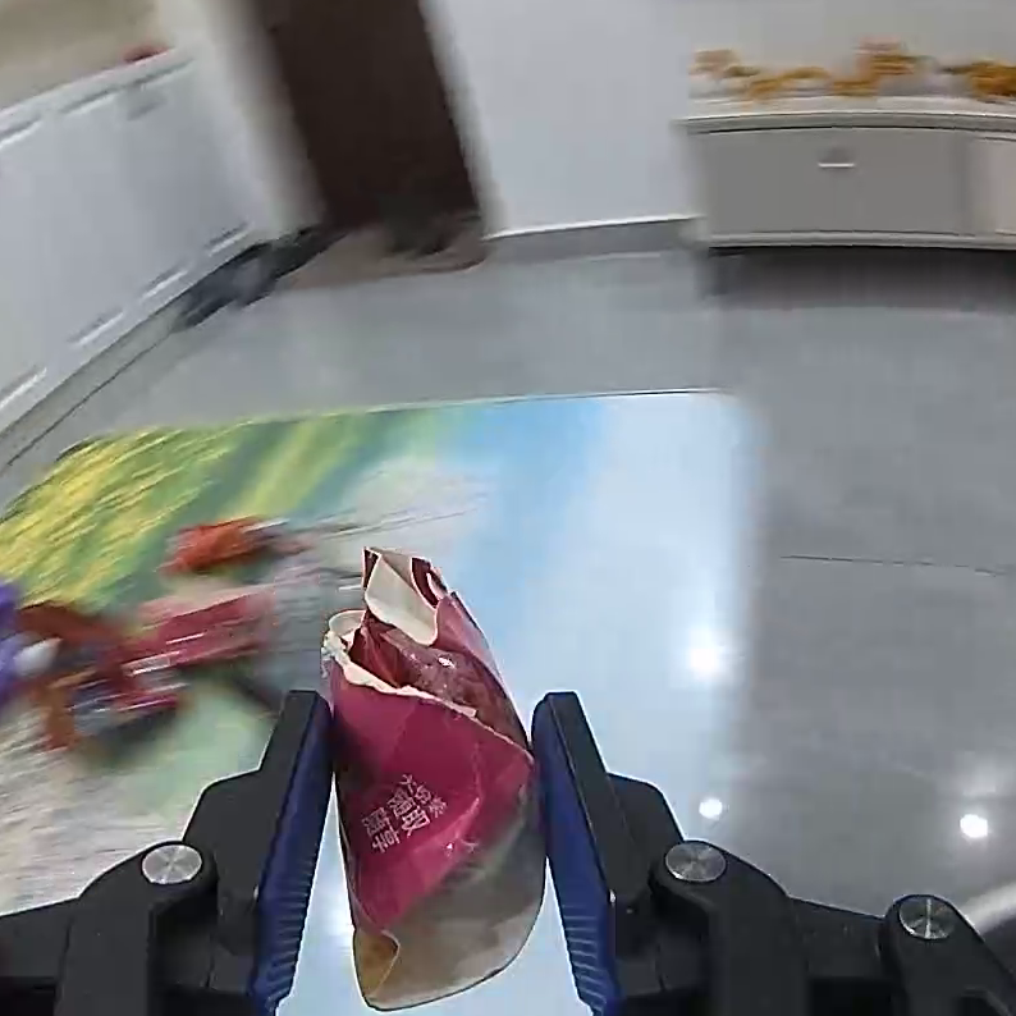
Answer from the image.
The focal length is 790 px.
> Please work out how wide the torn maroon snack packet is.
2.9 cm
